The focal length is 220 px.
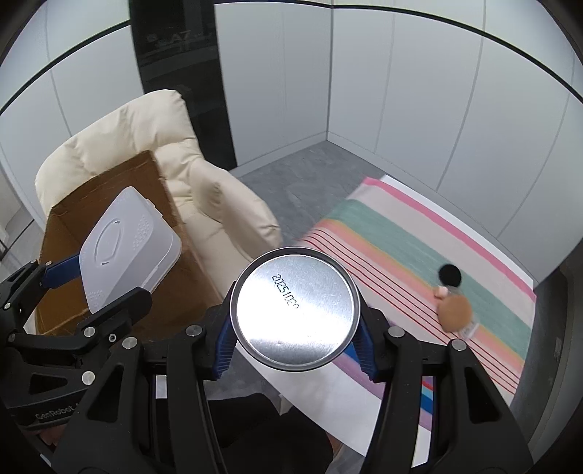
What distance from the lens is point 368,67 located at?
98.9cm

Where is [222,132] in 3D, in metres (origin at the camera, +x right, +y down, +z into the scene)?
(-0.364, -0.509, 1.063)

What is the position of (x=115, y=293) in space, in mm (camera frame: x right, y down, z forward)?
(-103, 37, 97)

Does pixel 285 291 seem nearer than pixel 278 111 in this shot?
Yes

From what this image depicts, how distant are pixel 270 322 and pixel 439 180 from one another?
1.311 meters

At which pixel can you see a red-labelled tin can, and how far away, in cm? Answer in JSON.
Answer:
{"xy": [295, 308], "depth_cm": 9.0}

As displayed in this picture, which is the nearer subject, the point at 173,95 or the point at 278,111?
the point at 173,95

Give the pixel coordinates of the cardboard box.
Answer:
(76, 220)

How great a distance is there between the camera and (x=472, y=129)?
728 millimetres

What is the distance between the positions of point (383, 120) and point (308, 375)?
132.8cm

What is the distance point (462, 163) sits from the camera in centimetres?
87.5

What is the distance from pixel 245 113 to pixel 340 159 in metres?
0.695

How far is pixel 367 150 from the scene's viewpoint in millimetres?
1366

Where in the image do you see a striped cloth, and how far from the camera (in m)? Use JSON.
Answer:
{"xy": [401, 248], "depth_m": 0.410}

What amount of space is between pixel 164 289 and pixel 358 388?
0.952 feet

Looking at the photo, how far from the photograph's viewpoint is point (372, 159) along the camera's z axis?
1.372m

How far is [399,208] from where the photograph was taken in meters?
0.484

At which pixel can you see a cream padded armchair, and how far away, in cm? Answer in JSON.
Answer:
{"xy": [204, 190], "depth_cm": 47.8}

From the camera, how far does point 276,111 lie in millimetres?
1183

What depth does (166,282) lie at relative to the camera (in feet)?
0.694

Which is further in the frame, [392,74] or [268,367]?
[392,74]
